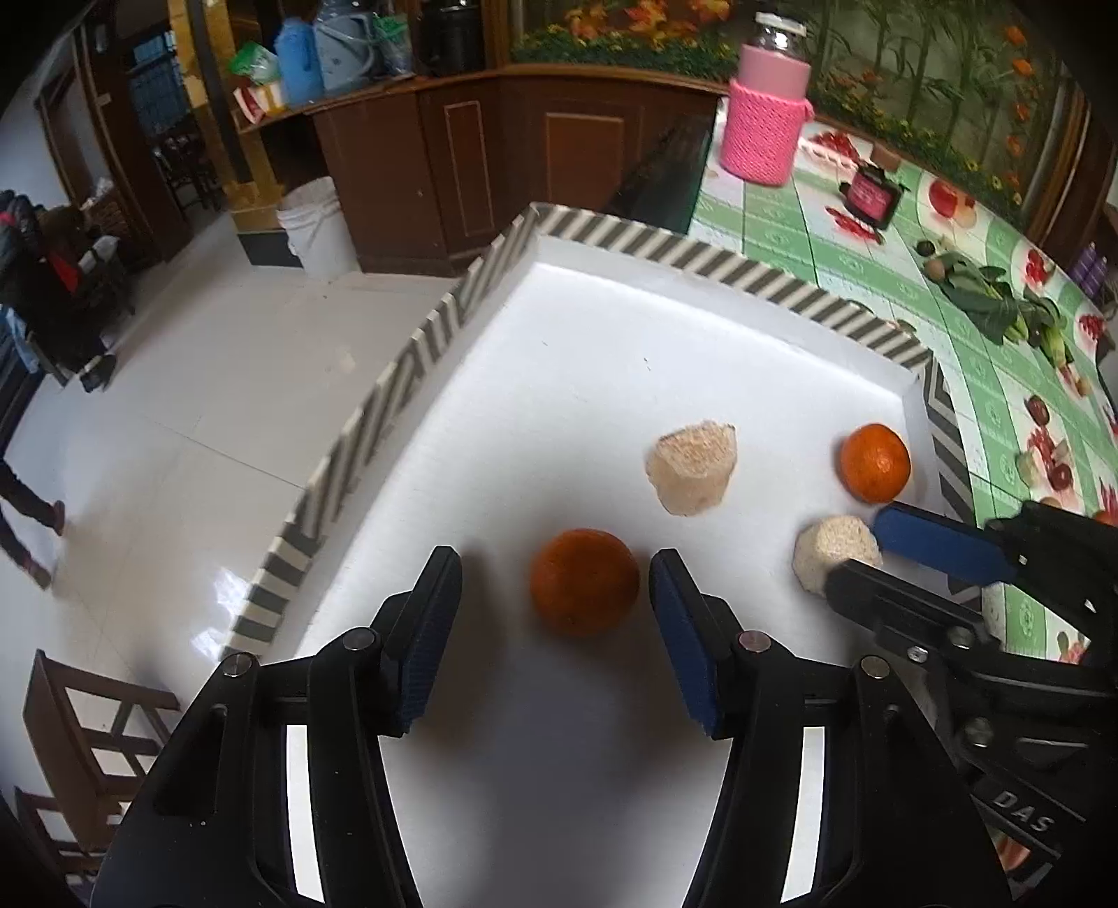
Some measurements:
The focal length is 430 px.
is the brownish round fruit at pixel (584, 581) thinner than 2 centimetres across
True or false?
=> False.
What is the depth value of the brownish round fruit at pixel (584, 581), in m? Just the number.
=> 0.11
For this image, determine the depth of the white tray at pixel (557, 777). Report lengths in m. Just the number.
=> 0.10
